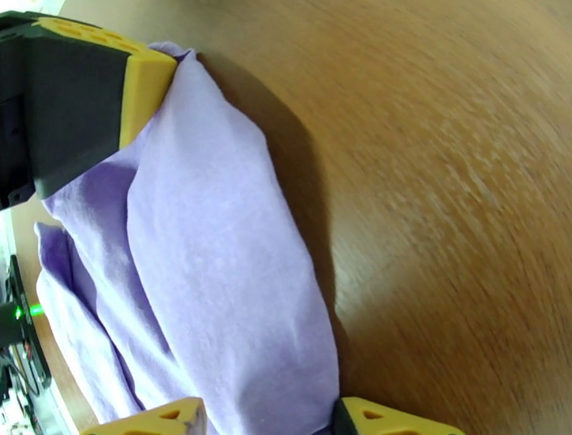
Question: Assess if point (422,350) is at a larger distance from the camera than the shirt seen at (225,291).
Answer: no

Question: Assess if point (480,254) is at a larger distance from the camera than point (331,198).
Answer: no

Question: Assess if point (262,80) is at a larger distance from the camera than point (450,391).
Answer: yes

